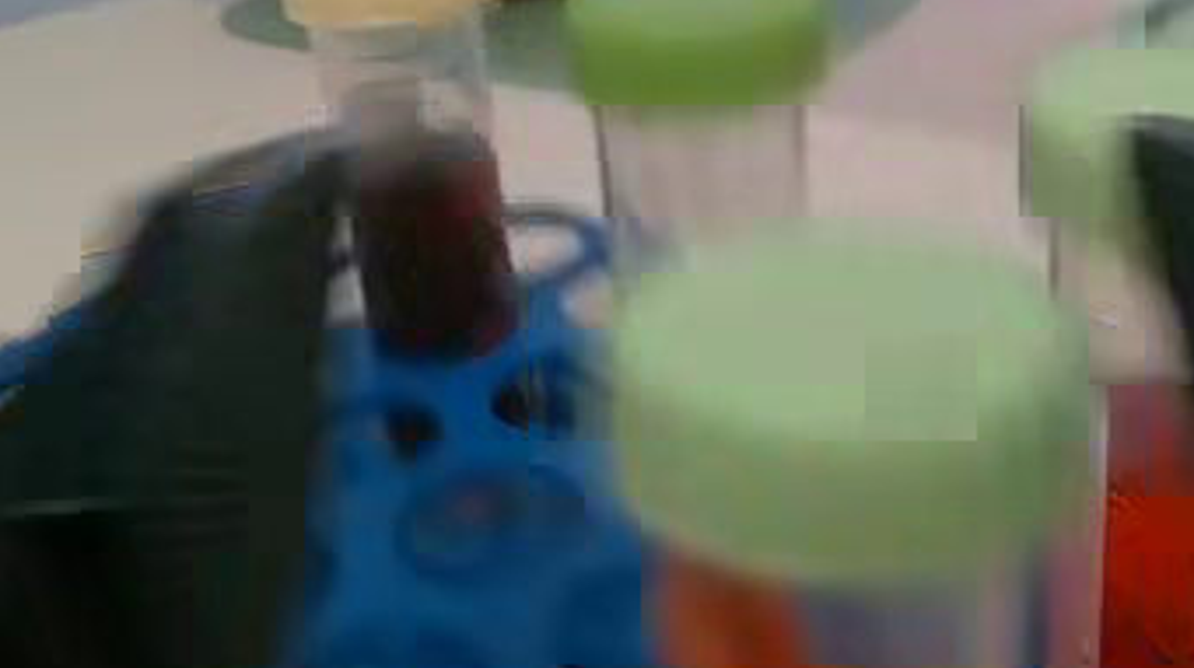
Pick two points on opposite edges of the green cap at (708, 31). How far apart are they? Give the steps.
Real size ≈ 3.1 cm
Edge pixels: (568, 31), (828, 31)
Apparent size = 828 - 568 = 260 px
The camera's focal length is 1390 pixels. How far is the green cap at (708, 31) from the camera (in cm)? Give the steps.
Distance = focal length * real size / apparent size = 1390 * 3.1 / 260 = 16.6 cm
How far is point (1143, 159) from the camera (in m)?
0.101
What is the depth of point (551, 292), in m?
0.244
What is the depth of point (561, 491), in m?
0.193
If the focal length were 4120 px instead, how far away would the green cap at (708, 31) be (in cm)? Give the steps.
Distance = focal length * real size / apparent size = 4120 * 3.1 / 260 = 49.1 cm
